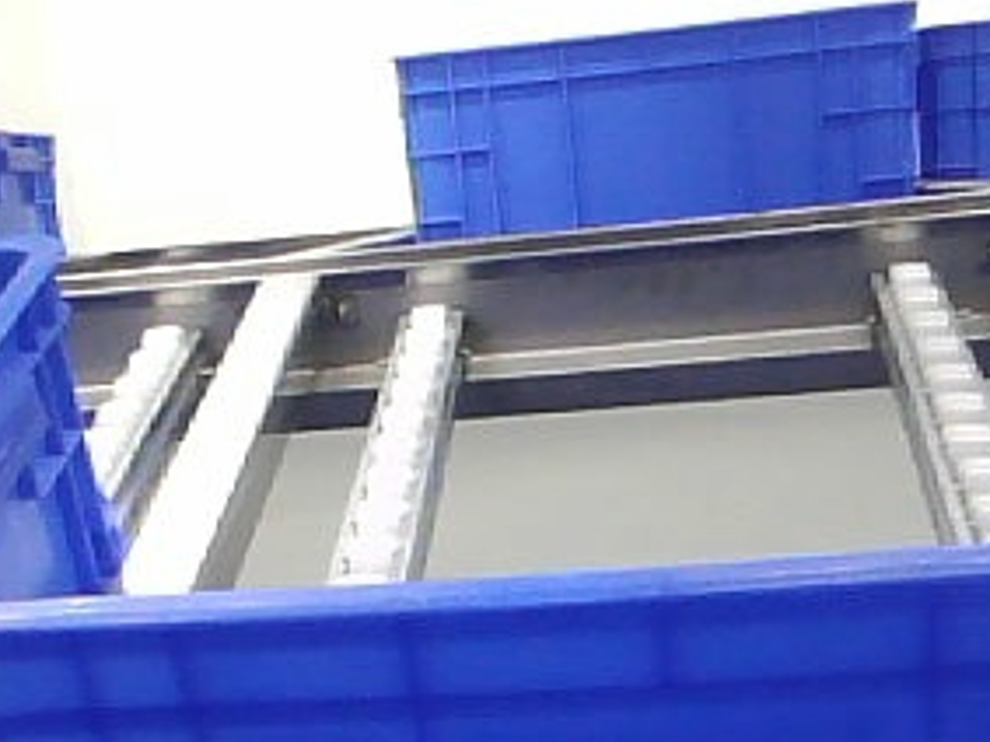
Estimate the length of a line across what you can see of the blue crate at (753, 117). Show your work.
Real span ~ 42.2 cm
Opposite edges: (412, 152), (912, 98)
Span in pixels = sqrt((912 - 412)**2 + (152 - 98)**2) = 503 px
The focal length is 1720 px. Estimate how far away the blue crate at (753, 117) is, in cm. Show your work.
Depth = focal length * real span / span in pixels = 1720 * 42.2 / 503 = 144.3 cm
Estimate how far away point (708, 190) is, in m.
1.472
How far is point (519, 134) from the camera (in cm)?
147.4
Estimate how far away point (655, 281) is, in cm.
111.1
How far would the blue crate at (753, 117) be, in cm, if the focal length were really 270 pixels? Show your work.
Depth = focal length * real span / span in pixels = 270 * 42.2 / 503 = 22.7 cm
